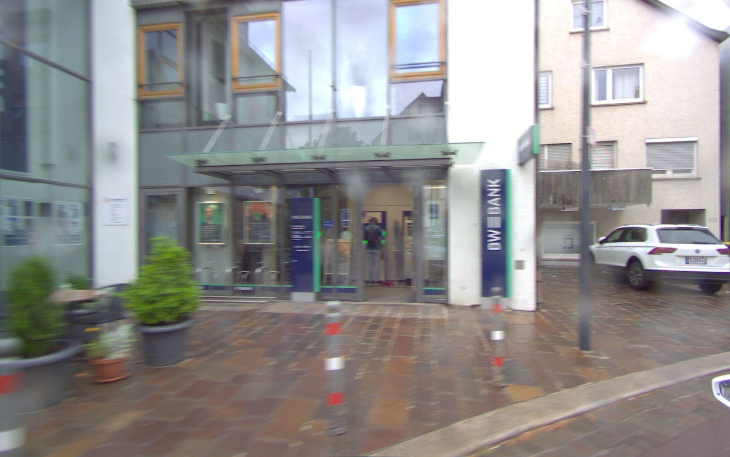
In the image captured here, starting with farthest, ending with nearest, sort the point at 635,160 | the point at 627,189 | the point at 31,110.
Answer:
1. the point at 635,160
2. the point at 627,189
3. the point at 31,110

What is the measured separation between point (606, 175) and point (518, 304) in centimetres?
851

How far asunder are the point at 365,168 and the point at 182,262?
13.4 feet

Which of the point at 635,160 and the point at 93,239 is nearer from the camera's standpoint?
the point at 93,239

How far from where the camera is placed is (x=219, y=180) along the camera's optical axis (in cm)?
776

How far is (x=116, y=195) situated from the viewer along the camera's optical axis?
8122 millimetres

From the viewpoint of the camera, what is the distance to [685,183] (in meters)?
13.9

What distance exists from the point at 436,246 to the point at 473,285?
964 mm

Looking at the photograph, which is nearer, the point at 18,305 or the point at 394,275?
the point at 18,305

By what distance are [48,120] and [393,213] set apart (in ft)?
27.8

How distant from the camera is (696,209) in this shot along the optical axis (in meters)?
14.1

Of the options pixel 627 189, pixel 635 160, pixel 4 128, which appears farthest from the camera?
pixel 635 160

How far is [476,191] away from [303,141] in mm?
3532

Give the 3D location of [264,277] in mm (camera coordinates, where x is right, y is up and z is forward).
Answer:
(-2209, -934, 7984)

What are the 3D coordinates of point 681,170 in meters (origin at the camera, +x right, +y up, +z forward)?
(11.71, 2.17, 13.98)

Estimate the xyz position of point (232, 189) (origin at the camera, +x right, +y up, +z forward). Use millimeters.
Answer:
(-2832, 851, 7848)

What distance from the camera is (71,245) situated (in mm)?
8394

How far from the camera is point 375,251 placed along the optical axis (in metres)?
9.67

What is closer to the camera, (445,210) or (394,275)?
(445,210)

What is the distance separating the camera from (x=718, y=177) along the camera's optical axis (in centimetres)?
1459

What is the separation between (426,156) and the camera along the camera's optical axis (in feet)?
19.5

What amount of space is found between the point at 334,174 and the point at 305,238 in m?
1.34

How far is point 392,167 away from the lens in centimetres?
723
